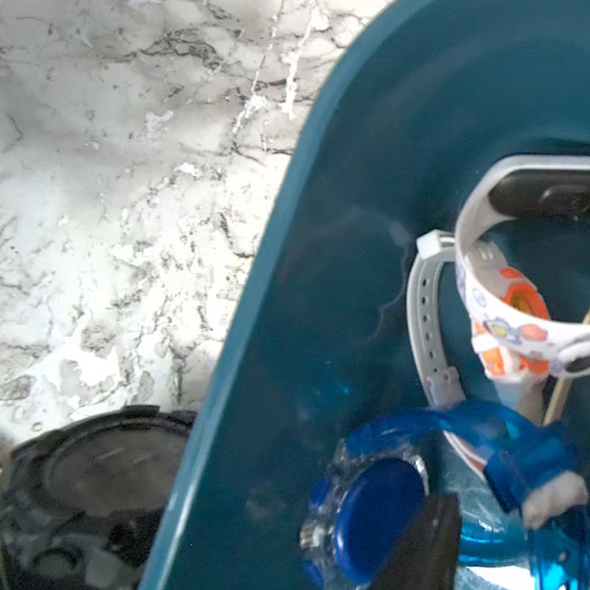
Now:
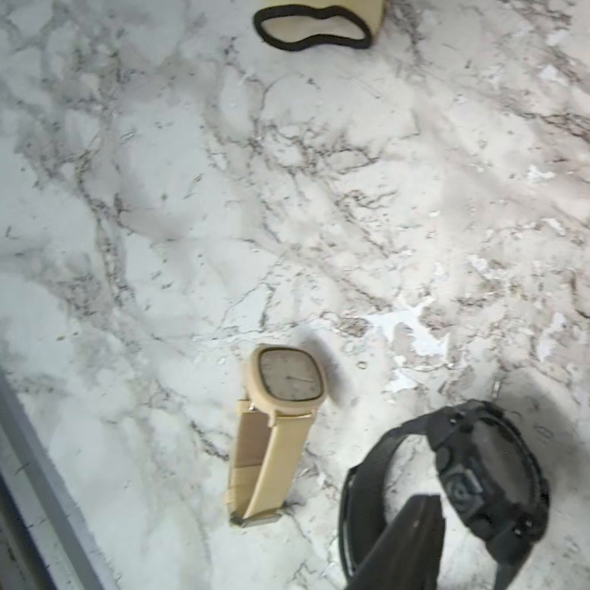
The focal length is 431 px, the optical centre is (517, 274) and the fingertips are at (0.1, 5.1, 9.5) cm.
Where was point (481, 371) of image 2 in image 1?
[158, 371]
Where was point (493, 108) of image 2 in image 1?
[90, 67]
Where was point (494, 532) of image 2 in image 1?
[78, 561]
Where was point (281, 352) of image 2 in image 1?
out of view
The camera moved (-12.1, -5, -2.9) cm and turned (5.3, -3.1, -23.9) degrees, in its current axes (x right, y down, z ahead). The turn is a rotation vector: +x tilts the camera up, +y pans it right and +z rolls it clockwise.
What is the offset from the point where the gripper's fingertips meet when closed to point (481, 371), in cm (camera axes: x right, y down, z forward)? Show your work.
In image 1: (158, 371)
Lens distortion: small
With the camera's turn undone = (158, 371) rotated by (-5.3, 3.1, 23.9) degrees = (177, 262)
Parallax in x = 177 − 481 = -304 px
Pixels from centre = 177 − 517 = -340 px
Depth = (focal length × move right − pixels from centre × move ahead) / parallax = (431 × (-12.1) − (-340) × (-2.9)) / (-304) = (-5215.1 − 986) / (-304) = -6201.1 / (-304) = 20.4 cm
Right of the camera ≈ -1.7 cm
Down from the camera ≈ 4.3 cm
Offset = (right, down, depth) − fingertips = (-1.7, 4.3, 20.4) − (0.1, 5.1, 9.5) = (-1.8, -0.8, 10.9) cm
Between the fingers? no
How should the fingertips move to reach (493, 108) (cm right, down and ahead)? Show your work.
In image 1: (90, 67)
Lens distortion: small
With the camera's turn undone = (90, 67) rotated by (-5.3, 3.1, 23.9) degrees = (253, -13)
Parallax in x = 253 − 493 = -240 px
Pixels from centre = 253 − 517 = -264 px
Depth = (focal length × move right − pixels from centre × move ahead) / parallax = (431 × (-12.1) − (-264) × (-2.9)) / (-240) = (-5215.1 − 765.6) / (-240) = -5980.7 / (-240) = 24.9 cm
Right of the camera ≈ -1.5 cm
Down from the camera ≈ -9.0 cm
Offset = (right, down, depth) − fingertips = (-1.5, -9.0, 24.9) − (0.1, 5.1, 9.5) = (-1.6, -14.1, 15.4) cm
Between the fingers? no
